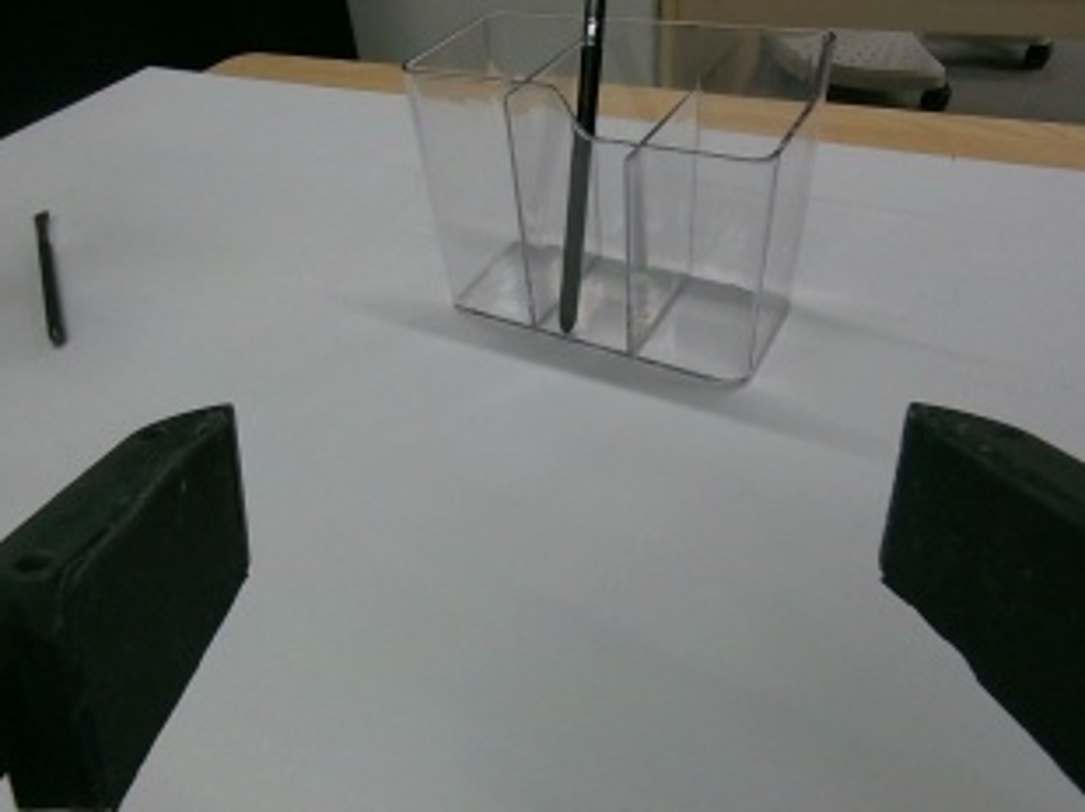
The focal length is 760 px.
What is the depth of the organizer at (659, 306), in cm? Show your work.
Physical size ≈ 11.5 cm
Edge pixels: (599, 347), (621, 22)
Apparent size = √((621 - 599)² + (347 - 22)²) = 326 px
Distance from the camera = focal length · physical size / apparent size = 760 · 11.5 / 326 = 26.8 cm
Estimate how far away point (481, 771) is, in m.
0.182
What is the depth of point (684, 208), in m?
0.230
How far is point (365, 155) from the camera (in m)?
0.450
